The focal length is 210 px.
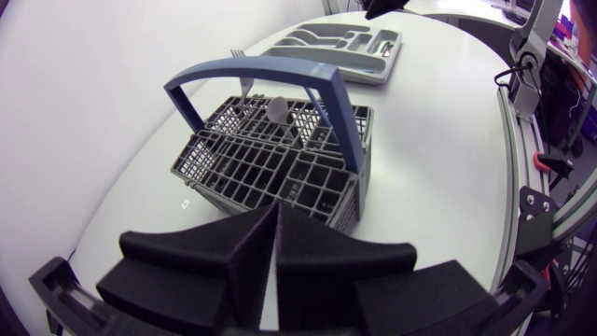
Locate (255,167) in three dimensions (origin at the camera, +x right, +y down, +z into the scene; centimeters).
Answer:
(-3.4, 1.5, 20.7)

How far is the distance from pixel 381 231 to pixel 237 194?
181mm

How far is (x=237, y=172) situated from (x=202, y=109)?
1.451 ft

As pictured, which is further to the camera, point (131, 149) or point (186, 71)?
point (131, 149)

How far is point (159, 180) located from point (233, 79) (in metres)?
0.385

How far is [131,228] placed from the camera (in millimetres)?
367

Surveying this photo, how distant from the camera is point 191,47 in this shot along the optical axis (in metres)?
0.630

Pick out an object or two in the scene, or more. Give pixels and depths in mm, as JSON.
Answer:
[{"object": "grey drawer organizer", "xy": [347, 39], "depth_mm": 495}, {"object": "grey cutlery basket", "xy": [270, 168], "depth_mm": 200}, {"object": "white desk", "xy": [448, 168], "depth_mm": 252}, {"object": "spoon", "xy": [278, 110], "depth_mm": 230}]

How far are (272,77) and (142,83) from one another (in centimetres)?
63.7

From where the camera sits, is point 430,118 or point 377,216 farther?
point 430,118

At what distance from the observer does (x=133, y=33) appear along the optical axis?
44.3cm

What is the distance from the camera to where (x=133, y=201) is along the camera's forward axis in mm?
422

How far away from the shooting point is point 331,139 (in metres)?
0.203

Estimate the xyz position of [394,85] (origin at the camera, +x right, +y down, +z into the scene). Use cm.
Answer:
(22.3, -14.3, 39.7)

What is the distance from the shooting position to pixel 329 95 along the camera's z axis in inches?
4.62

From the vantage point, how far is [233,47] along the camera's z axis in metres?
0.771

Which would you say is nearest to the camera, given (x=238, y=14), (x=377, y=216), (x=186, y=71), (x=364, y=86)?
(x=186, y=71)

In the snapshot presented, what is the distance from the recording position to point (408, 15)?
651 millimetres
